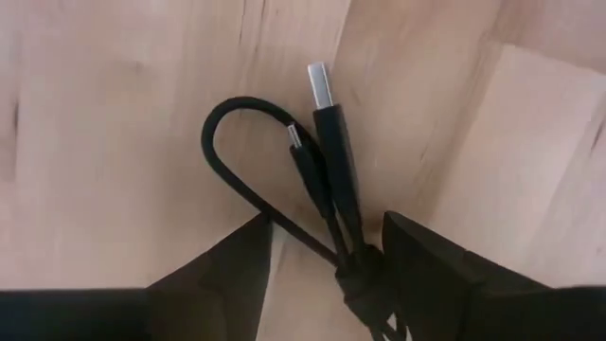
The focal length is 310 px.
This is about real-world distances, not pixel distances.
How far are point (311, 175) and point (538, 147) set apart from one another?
8.0 centimetres

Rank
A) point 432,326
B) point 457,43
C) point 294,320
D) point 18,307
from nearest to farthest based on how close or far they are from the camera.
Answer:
point 18,307
point 432,326
point 457,43
point 294,320

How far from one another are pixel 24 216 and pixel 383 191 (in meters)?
0.122

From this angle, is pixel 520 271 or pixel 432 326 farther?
pixel 520 271

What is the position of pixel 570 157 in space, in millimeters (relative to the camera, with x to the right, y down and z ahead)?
(95, -5, 107)

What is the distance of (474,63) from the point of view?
9.7cm

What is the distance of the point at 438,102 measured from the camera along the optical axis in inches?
3.91

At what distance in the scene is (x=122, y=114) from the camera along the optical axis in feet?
0.312

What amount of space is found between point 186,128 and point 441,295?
0.085 m

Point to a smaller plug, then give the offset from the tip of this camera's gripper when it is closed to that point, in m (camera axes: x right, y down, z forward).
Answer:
(295, 137), offset (-0.012, -0.029, -0.014)

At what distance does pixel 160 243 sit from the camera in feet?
0.350

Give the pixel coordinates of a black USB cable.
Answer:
(326, 155)

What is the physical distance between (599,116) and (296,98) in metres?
0.103

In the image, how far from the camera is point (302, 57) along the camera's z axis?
0.308 feet

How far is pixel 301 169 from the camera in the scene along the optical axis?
0.312ft

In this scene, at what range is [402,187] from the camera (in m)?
0.106

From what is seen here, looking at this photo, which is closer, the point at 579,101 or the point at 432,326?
the point at 432,326

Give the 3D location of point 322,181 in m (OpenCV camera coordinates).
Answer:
(0.007, 0.003, 0.096)

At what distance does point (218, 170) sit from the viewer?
0.328ft
